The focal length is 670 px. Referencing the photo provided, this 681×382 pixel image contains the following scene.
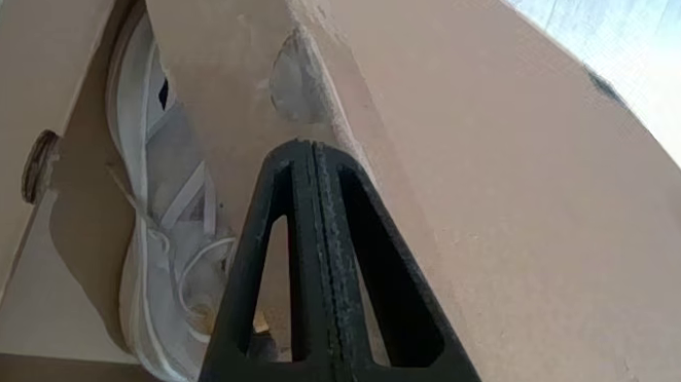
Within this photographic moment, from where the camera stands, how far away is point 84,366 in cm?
36.6

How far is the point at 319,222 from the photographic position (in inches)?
4.06

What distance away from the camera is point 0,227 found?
231 mm

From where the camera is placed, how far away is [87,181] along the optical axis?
1.115 ft
